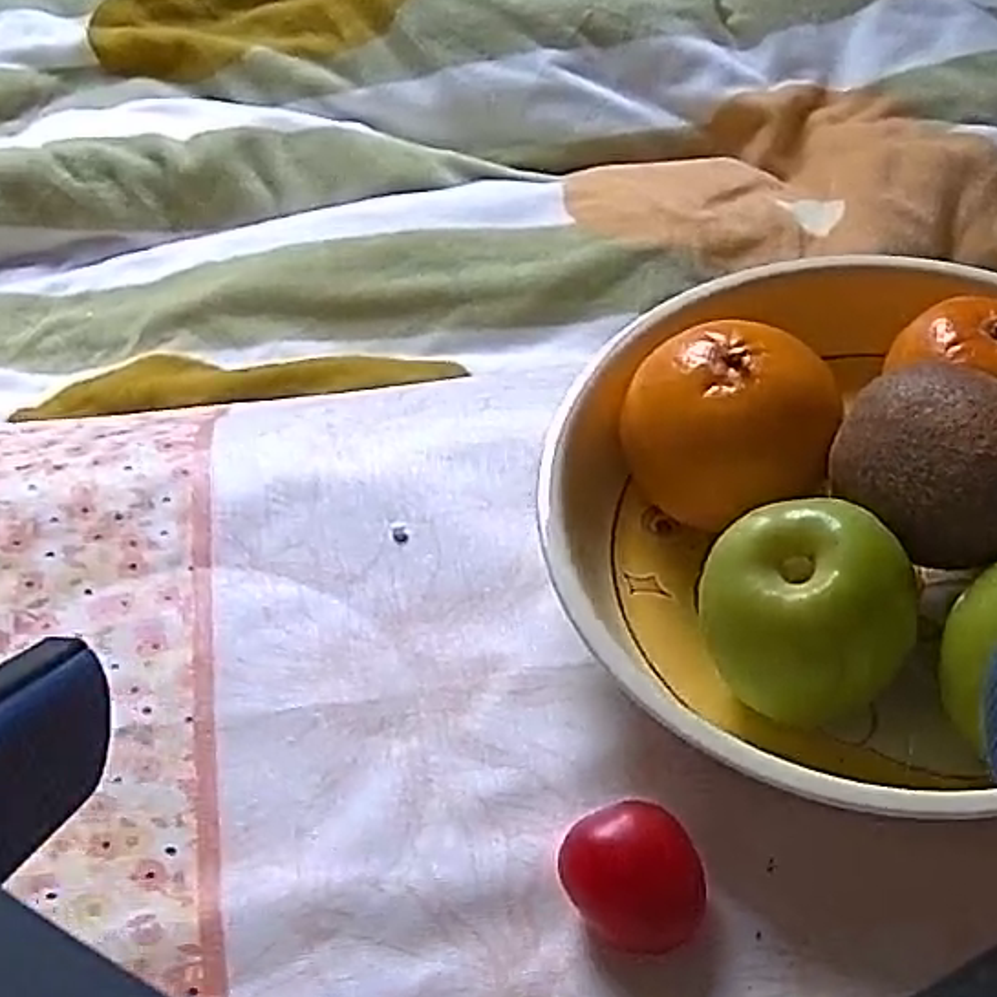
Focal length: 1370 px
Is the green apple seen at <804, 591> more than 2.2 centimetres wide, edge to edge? Yes.
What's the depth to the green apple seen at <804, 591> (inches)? 12.2 inches.
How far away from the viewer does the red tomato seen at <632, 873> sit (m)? 0.286 metres.
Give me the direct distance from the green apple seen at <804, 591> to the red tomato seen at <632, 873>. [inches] 3.0 inches.
